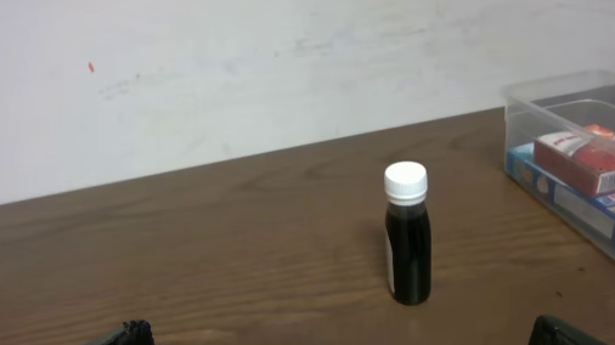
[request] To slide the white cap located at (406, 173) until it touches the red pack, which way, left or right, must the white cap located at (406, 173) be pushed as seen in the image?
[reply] right
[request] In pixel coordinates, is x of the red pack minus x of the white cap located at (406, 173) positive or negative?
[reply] positive
